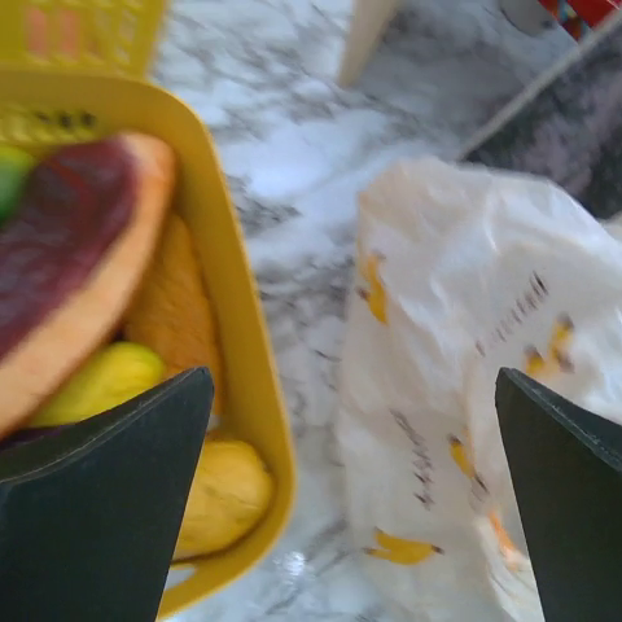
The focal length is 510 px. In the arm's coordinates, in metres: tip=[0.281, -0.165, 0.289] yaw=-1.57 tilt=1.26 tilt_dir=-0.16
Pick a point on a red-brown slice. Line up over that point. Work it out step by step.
Red-brown slice: pixel (49, 290)
Spot straight below the gripper: (228, 442)
Offset right in the image ≈ -0.108 m
Offset up in the image ≈ 0.077 m
Image right, in the arm's axes = (cos(yaw), sin(yaw)) = (cos(-1.57), sin(-1.57)) = (0.001, -1.000)
Image up, in the arm's axes = (-sin(yaw), cos(yaw)) = (1.000, 0.001)
Move = offset right × image right + offset up × image up = -0.108 × (0.001, -1.000) + 0.077 × (1.000, 0.001) = (0.077, 0.108) m
Target = tip + move = (0.281, -0.165) + (0.077, 0.108) = (0.358, -0.057) m
Length of the move = √(0.077² + 0.108²) = 0.133 m
Lined up to begin with (within 0.02 m)? 0.133 ≥ 0.02, so no
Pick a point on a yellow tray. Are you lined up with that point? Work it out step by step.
Yellow tray: pixel (35, 110)
Spot straight below the gripper: (228, 442)
Offset right in the image ≈ -0.139 m
Offset up in the image ≈ 0.196 m
Image right, in the arm's axes = (cos(yaw), sin(yaw)) = (cos(-1.57), sin(-1.57)) = (0.001, -1.000)
Image up, in the arm's axes = (-sin(yaw), cos(yaw)) = (1.000, 0.001)
Move = offset right × image right + offset up × image up = -0.139 × (0.001, -1.000) + 0.196 × (1.000, 0.001) = (0.196, 0.139) m
Target = tip + move = (0.281, -0.165) + (0.196, 0.139) = (0.477, -0.026) m
Length of the move = √(0.196² + 0.139²) = 0.240 m
Lined up (within 0.02 m)? 0.240 ≥ 0.02, so no
